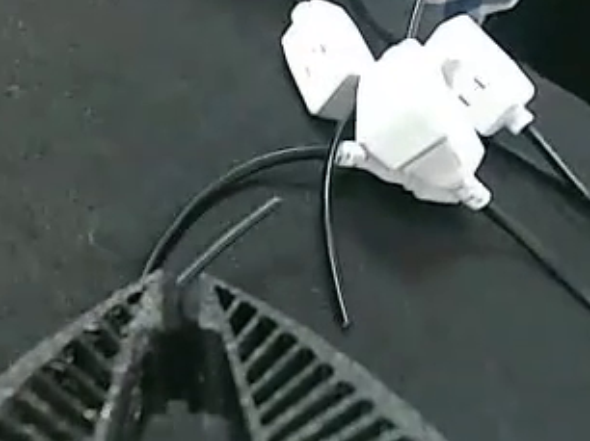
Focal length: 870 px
pixel 153,2 z distance from camera - 15.4 in
camera depth of pixel 506,259 - 13.5 in
pixel 238,424 depth from viewpoint - 4.2 in
pixel 488,297 compared to pixel 58,307, nearer - Pixel 58,307
pixel 394,145 z-depth - 12.4 in
depth to pixel 353,104 - 14.0 in
Distance (pixel 58,307, pixel 488,297) - 6.2 in
